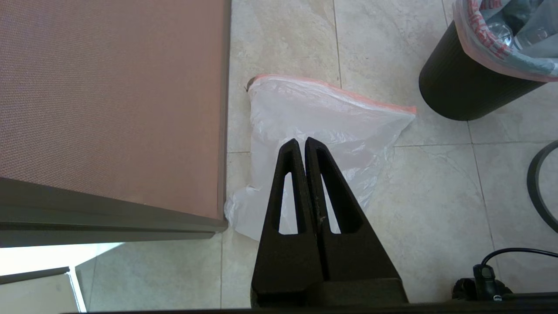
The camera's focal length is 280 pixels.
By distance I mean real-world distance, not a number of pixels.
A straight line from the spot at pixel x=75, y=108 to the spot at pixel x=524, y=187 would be eighty-five centimetres long.
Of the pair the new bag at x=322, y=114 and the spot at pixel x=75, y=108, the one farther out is the new bag at x=322, y=114.
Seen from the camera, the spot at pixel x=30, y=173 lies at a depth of eighteen centimetres.
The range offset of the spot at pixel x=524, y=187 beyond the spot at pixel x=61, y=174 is forty-five centimetres.
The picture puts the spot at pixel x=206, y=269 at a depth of sixty-six centimetres.
